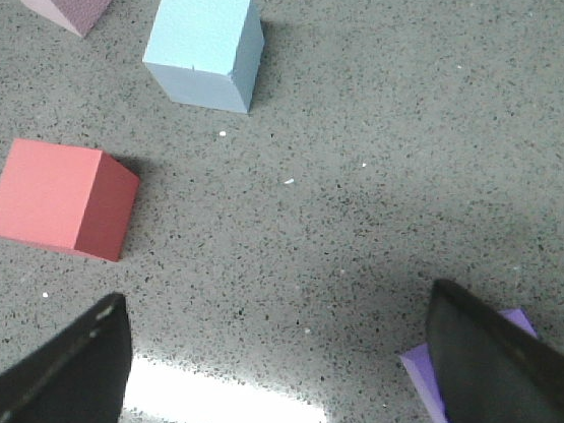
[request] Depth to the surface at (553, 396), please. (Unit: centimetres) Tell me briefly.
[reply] Somewhere near 7.2 centimeters.
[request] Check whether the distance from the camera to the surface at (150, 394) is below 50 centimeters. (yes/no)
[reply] Yes
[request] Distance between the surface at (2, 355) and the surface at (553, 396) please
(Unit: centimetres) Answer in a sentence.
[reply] It's about 35.9 centimeters.
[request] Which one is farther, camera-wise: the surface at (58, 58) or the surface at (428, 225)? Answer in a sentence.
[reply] That would be the surface at (58, 58).
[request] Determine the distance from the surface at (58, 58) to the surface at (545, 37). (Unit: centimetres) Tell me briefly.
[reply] Roughly 36.4 centimeters.
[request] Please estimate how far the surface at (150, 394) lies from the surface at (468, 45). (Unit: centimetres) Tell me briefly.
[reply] Around 32.2 centimeters.
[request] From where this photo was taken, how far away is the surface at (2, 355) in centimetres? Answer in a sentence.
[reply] That's 34.2 centimeters.
